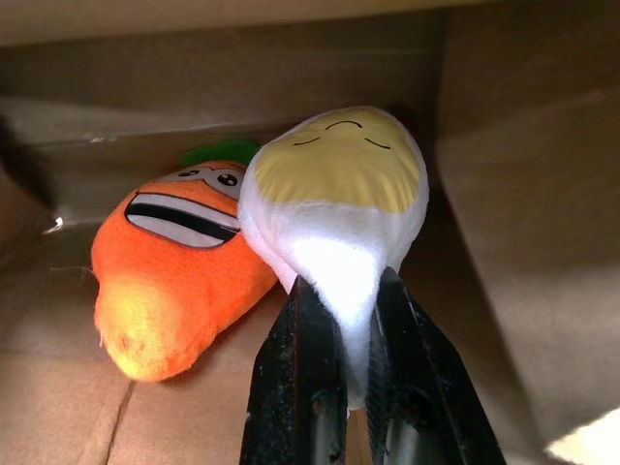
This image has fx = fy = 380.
Input: whether the white-cream plush toy @ x=334, y=200 is farther from the viewer than the carrot plush toy @ x=179, y=263
Output: No
Input: Next: the point at x=333, y=125 or the point at x=341, y=366, which is closer to the camera?
Output: The closer one is the point at x=341, y=366.
Input: Distance of the point at x=313, y=302 from the lens (cm)?
Output: The camera is 7.5 cm from the point at x=313, y=302.
Input: Has the point at x=336, y=349 got more than 4.8 cm of space between it and the camera?
Output: Yes
Input: How far apart, point to point, are the white-cream plush toy @ x=334, y=200 and the carrot plush toy @ x=179, y=263 (cm)?
Output: I get 7.8 cm.
Input: Need depth of the point at x=387, y=438 from the camera. I need it in cm.
Output: Around 6.6 cm.
Input: Distance of the point at x=275, y=387 from the lens (cm)?
Output: Its depth is about 6.4 cm.
Input: Estimate the true distance between the point at x=275, y=387 and the point at x=341, y=366. I need it in cm.
Output: ~1.2 cm
